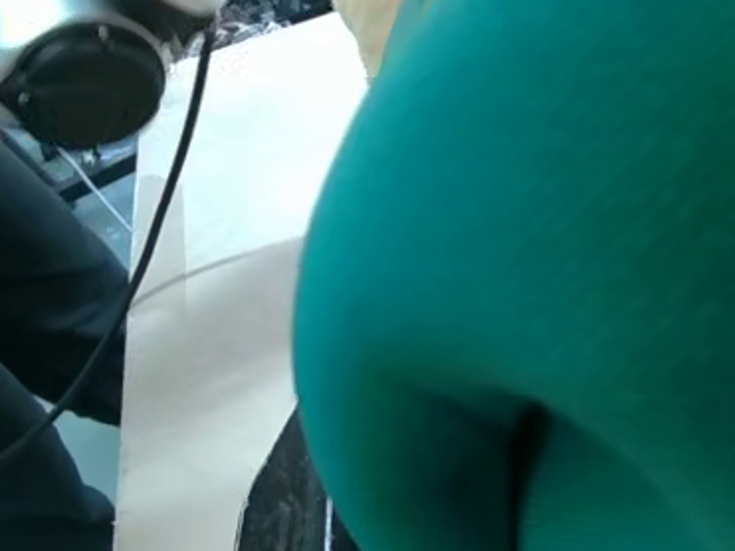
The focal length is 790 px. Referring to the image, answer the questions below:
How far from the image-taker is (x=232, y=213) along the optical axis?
47.1 cm

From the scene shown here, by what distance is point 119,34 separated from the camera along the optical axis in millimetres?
306

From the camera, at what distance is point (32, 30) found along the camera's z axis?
0.30m

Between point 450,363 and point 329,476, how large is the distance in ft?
0.05

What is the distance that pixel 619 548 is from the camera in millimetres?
58

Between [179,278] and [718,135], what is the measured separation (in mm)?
409

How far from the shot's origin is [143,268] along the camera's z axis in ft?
1.42

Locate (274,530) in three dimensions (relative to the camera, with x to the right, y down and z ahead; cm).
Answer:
(-0.8, 2.2, 6.8)

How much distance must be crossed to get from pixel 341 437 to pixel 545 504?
0.054 ft

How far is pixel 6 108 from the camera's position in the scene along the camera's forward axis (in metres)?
0.31

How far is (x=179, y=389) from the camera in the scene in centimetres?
36.4

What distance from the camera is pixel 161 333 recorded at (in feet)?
1.30

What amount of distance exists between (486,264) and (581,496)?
2.1cm

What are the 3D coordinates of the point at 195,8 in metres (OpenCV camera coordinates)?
(-0.071, -0.110, 0.317)

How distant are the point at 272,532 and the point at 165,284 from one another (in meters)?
0.38

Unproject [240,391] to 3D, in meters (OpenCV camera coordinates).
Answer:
(-0.057, 0.052, 0.353)

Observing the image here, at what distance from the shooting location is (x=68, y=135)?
0.33m
